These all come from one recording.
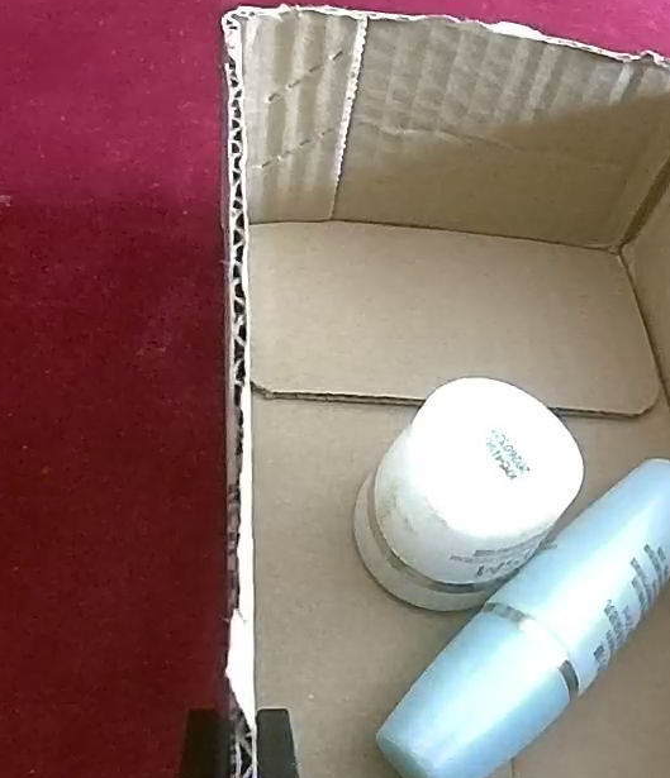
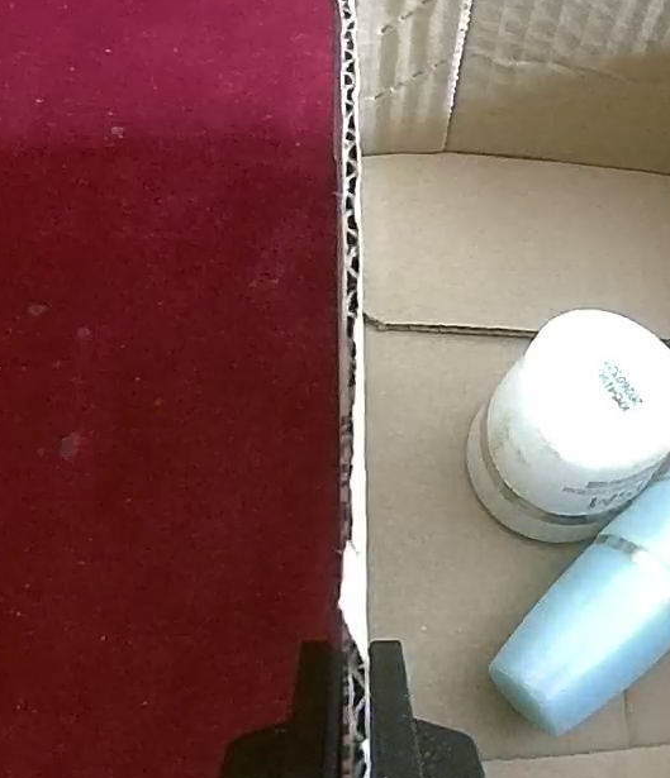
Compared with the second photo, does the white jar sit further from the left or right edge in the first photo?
right

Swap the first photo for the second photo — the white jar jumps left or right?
right

